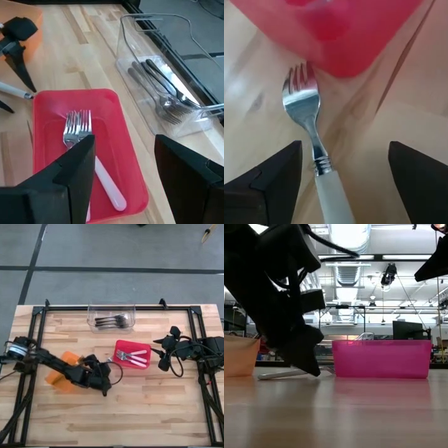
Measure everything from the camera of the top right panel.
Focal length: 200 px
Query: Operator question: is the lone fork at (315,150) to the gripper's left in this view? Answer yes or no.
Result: Yes
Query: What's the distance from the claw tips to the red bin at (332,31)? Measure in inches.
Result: 2.4 inches
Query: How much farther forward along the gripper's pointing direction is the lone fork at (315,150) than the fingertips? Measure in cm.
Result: 1.1 centimetres
